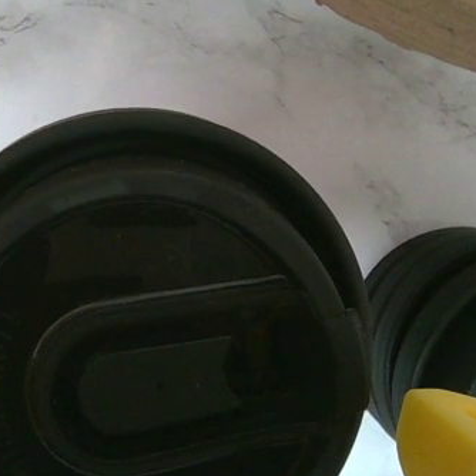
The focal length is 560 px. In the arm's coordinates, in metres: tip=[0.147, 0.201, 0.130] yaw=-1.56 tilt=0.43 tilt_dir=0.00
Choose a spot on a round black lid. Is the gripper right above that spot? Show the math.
Round black lid: pixel (131, 322)
Going straight down, the gripper lands at: (164, 406)
Offset right in the picture ≈ -0.006 m
Offset up in the picture ≈ 0.015 m
Picture right, in the arm's axes = (cos(yaw), sin(yaw)) = (cos(-1.56), sin(-1.56)) = (0.011, -1.000)
Picture up, in the arm's axes = (-sin(yaw), cos(yaw)) = (1.000, 0.011)
Move = offset right × picture right + offset up × picture up = -0.006 × (0.011, -1.000) + 0.015 × (1.000, 0.011) = (0.015, 0.006) m
New position = tip + move = (0.147, 0.201) + (0.015, 0.006) = (0.162, 0.207) m
Length of the move = √(0.015² + 0.006²) = 0.016 m
Lined up (within 0.02 m)? 0.016 < 0.02, so yes
